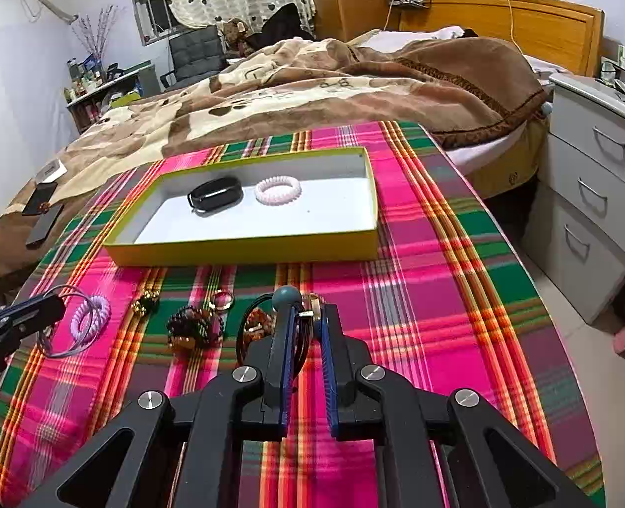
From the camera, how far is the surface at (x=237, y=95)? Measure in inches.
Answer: Around 38.7 in.
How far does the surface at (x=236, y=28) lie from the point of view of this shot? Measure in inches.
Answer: 75.4 in or so.
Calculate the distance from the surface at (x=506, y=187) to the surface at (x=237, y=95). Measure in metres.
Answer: 0.944 m or so.
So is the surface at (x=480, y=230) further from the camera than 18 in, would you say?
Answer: No.
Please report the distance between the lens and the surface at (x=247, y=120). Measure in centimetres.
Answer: I'd say 73.5 cm.
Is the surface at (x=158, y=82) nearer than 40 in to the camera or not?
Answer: No.
